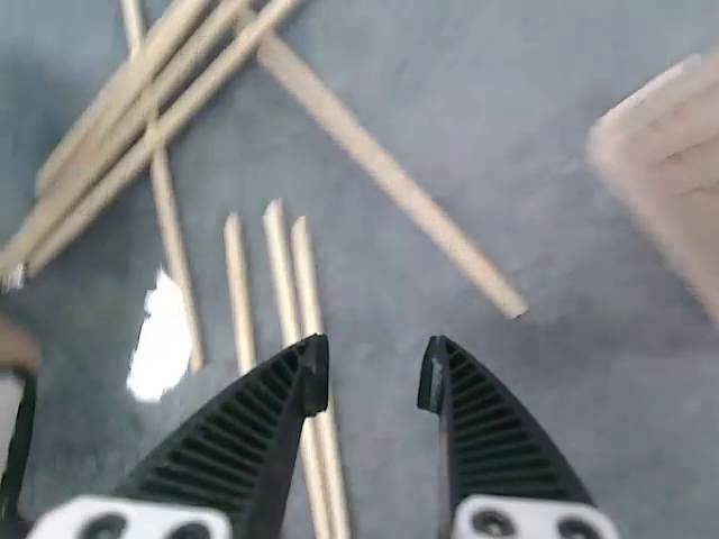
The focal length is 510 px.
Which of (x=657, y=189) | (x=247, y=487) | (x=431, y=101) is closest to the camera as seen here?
(x=247, y=487)

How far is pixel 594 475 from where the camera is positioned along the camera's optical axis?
22.7cm

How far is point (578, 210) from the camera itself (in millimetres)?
234

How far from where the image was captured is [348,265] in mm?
229

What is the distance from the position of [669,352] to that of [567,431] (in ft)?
0.194

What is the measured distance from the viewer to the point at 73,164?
226 millimetres

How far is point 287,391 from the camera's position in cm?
10.9

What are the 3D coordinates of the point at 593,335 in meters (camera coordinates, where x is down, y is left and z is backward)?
(0.030, -0.101, -0.231)

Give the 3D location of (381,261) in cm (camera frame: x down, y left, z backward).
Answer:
(-0.4, -0.5, -22.9)

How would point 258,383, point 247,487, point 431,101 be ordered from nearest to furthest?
point 247,487 → point 258,383 → point 431,101

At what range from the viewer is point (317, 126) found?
23.3 cm

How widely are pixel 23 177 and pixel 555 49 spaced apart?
0.250 m

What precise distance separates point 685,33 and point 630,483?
213 mm

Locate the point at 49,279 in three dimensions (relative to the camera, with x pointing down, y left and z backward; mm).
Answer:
(4, 141, -223)

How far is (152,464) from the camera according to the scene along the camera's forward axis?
3.34 inches

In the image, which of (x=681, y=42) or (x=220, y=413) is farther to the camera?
(x=681, y=42)

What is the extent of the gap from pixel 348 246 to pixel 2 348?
0.509ft

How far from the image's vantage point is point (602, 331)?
0.231 metres

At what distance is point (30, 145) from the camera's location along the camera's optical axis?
0.745ft

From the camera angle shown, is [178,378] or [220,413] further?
[178,378]

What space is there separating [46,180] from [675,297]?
0.946ft

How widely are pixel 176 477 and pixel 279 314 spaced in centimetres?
14.3

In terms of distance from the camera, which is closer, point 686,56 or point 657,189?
point 657,189
